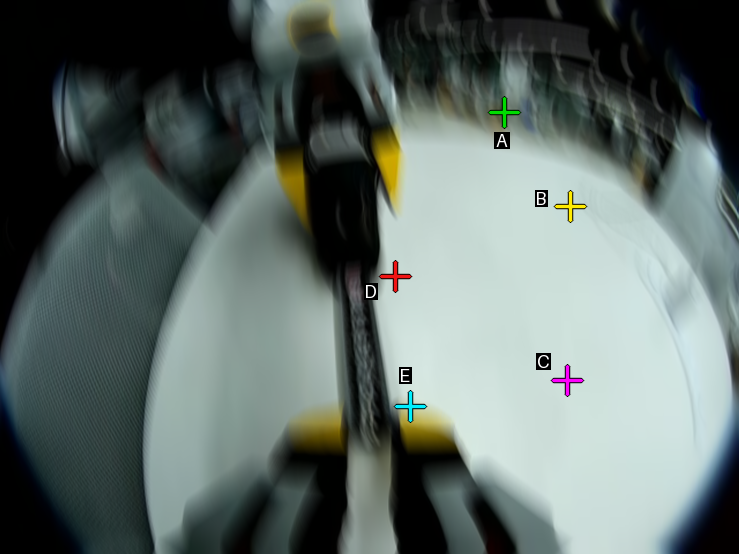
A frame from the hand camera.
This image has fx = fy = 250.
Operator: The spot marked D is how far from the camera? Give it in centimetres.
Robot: 18.1 cm
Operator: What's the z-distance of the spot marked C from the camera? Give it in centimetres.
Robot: 12.0 cm
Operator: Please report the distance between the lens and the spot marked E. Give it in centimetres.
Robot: 12.6 cm
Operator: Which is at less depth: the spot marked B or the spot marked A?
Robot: the spot marked B
